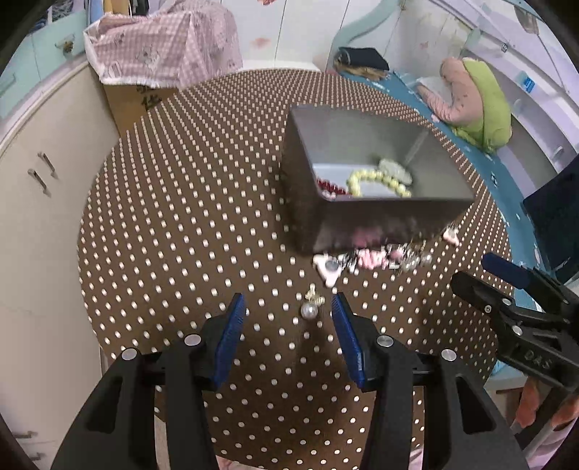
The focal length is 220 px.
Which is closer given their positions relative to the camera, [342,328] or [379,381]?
[379,381]

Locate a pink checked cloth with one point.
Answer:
(163,54)

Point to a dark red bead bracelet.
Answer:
(327, 187)

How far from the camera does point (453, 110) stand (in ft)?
3.062

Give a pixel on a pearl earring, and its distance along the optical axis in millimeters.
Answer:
(309,307), 146 millimeters

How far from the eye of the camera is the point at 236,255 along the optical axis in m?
0.162

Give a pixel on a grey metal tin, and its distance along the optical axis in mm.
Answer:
[325,216], 122 mm

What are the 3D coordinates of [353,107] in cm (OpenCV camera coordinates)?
(10.0, -21.3, 29.8)

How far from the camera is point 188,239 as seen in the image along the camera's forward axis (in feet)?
0.541

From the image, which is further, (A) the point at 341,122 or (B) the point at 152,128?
(B) the point at 152,128

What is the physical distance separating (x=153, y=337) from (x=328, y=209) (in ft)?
0.466

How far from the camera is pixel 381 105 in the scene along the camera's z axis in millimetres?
328

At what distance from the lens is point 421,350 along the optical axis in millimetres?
144

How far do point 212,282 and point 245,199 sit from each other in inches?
3.00

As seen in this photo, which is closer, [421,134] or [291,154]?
[291,154]

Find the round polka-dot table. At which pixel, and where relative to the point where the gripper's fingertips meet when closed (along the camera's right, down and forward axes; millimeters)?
[180,216], offset (-91, -56, 40)

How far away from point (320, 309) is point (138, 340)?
0.134 m

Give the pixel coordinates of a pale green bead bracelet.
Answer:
[377, 178]

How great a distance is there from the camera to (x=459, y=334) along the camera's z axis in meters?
0.153

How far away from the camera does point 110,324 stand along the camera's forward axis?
0.393 ft

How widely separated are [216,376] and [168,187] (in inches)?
7.02

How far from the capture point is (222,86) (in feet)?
0.934

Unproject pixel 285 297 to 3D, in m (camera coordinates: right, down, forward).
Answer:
(-0.004, 0.038, 0.153)
